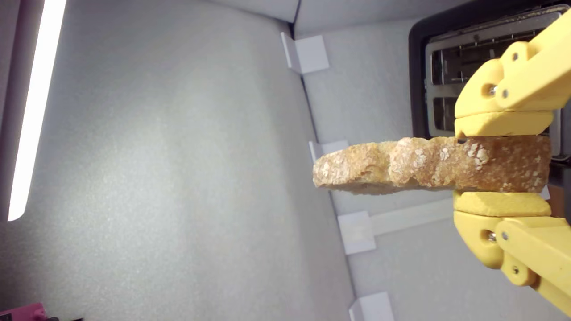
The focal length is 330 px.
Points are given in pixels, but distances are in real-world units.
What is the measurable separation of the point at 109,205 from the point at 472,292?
71.1cm

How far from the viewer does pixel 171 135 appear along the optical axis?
45.4 cm

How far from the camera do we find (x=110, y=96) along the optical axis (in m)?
0.417

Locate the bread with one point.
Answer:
[401, 167]

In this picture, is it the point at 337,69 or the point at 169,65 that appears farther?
the point at 337,69

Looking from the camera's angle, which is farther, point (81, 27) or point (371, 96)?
point (371, 96)

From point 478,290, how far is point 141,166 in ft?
2.317

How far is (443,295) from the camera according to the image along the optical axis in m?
0.685

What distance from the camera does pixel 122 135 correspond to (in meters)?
0.411

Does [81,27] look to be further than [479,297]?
No

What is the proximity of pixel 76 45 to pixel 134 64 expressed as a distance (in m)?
0.070

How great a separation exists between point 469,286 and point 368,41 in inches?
22.79

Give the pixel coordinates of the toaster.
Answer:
[446, 58]

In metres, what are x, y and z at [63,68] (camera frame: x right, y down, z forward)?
(-0.251, -0.119, 0.390)

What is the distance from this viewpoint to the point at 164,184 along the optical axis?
42.7 cm

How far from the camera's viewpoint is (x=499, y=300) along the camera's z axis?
2.287 ft

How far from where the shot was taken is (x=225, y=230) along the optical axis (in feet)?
1.520

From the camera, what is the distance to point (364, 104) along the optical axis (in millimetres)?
743

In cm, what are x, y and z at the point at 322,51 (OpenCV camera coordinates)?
(10.3, -26.5, 74.4)
